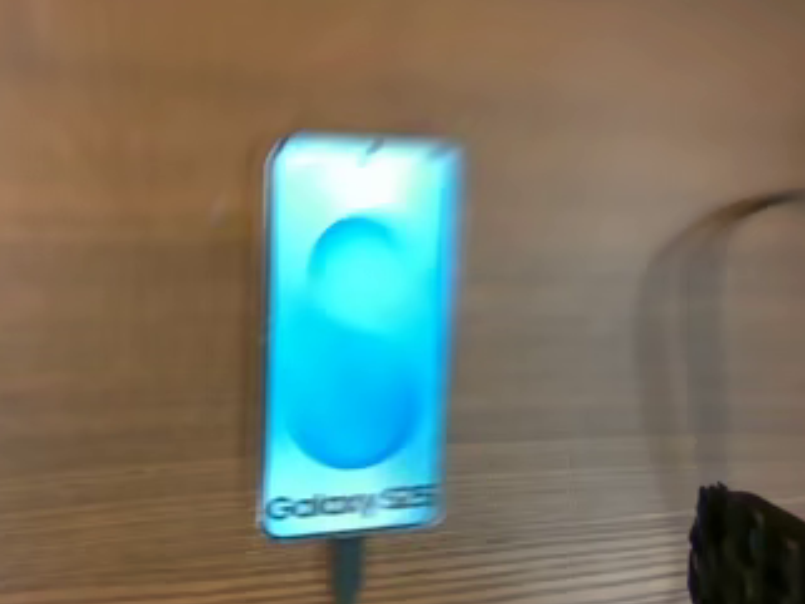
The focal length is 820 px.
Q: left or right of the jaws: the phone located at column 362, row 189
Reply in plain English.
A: Right, that's it.
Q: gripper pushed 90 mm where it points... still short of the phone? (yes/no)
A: yes
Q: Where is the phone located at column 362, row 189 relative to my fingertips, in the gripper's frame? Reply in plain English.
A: It's 12 mm right, 38 mm down and 193 mm forward in the gripper's frame.
